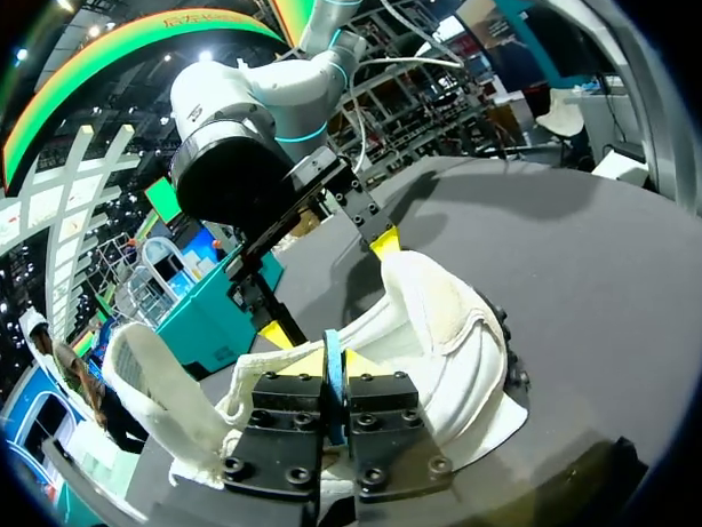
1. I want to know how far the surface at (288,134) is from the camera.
about 11.5 in
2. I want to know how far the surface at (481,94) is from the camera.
about 75.8 in
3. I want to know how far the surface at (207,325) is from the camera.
about 13.8 in
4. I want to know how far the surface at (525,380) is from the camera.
about 4.5 in
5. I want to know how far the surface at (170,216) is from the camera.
about 217.3 in
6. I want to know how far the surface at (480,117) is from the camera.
about 85.3 in
